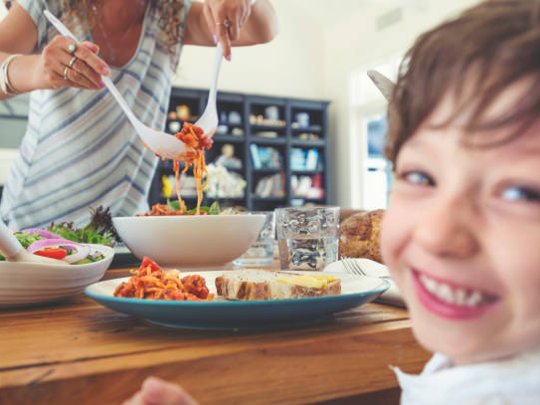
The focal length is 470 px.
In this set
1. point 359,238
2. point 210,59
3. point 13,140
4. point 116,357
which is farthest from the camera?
point 210,59

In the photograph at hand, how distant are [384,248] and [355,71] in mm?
5907

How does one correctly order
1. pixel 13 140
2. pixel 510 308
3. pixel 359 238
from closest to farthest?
1. pixel 510 308
2. pixel 359 238
3. pixel 13 140

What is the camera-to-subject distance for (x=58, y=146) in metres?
1.40

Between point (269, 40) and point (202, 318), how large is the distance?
4.12ft

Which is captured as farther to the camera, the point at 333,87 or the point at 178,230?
the point at 333,87

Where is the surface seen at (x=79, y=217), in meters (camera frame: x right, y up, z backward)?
(-0.58, -0.04, -1.42)

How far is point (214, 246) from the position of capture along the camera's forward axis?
2.83 ft

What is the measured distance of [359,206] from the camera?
6028mm

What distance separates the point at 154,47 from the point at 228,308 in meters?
1.25

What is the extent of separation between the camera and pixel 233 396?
1.33ft

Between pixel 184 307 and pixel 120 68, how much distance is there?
1.21 metres

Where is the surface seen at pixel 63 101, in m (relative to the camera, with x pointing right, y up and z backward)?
(-0.62, 0.30, -1.40)

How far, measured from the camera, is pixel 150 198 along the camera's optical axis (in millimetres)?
5170

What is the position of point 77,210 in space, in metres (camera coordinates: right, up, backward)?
(-0.59, -0.02, -1.43)

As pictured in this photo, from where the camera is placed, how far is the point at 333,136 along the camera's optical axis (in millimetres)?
6415

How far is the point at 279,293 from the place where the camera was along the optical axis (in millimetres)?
550

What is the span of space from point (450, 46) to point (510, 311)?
0.57 feet

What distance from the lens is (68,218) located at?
4.66ft

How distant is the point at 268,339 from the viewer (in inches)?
18.0

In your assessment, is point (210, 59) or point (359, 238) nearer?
point (359, 238)

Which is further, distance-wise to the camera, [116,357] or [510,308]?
[116,357]

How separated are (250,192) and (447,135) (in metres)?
5.36
